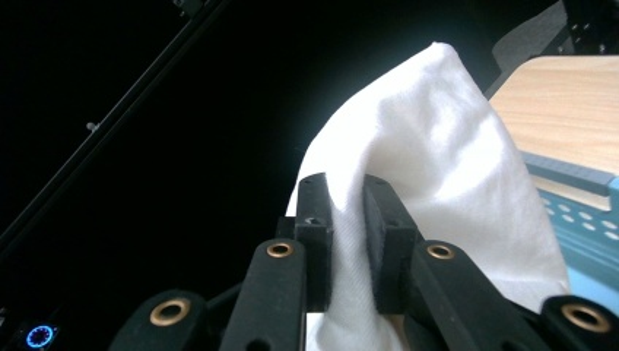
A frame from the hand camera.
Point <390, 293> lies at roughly 7.5 centimeters from the camera.
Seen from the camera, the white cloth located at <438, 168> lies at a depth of 11.8 centimeters.
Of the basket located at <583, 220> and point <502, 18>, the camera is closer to the basket located at <583, 220>.
